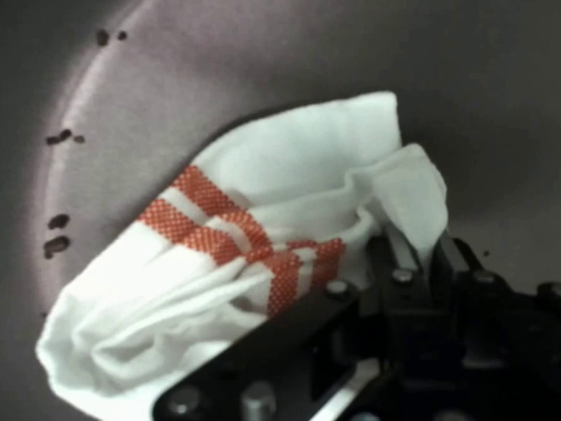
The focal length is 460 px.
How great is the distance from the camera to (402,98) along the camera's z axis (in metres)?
0.155

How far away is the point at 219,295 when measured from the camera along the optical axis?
0.159 meters

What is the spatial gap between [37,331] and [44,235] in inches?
1.46

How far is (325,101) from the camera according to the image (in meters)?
0.156

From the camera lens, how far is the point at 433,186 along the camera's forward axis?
154mm

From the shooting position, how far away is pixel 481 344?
10.7 cm

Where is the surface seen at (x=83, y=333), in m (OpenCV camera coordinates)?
(-0.066, 0.042, 0.165)

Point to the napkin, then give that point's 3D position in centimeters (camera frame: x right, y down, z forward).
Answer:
(222, 249), at (-2.0, 1.3, 16.2)

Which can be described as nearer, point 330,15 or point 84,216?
point 330,15

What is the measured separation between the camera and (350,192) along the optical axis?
0.526 ft

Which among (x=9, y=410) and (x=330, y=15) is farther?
(x=9, y=410)

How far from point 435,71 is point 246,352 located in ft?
0.365

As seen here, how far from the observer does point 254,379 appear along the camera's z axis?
9.2 centimetres

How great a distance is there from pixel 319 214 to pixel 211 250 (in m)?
0.039

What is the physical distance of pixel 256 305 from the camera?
0.161 m

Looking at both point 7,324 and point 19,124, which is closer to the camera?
point 19,124

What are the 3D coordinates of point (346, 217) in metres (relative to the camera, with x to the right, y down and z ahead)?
(0.024, 0.002, 0.163)

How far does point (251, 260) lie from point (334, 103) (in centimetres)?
6.1
